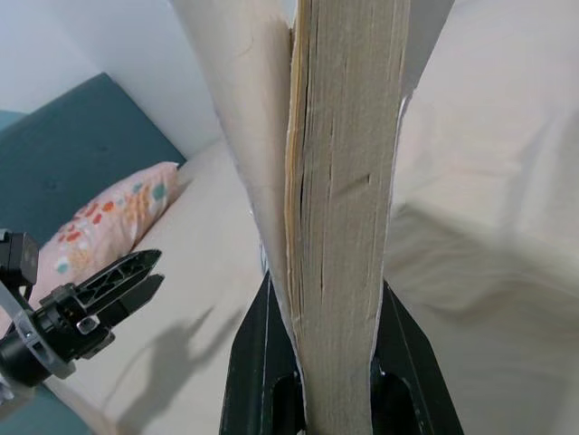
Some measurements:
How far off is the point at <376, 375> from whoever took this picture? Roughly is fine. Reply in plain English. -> Maybe 7 cm.
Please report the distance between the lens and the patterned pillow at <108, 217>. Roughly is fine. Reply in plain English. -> About 91 cm.
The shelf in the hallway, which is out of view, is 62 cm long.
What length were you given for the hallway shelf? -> 62 cm
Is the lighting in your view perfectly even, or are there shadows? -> There are soft shadows
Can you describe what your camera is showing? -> A thick paperback-like book with yellowed pages is held upright between black gripper fingers, above a pale bed-like surface with a floral pillow, a teal backrest and another black robotic gripper on the left.
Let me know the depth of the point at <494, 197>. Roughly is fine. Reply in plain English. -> Looks like 29 cm.
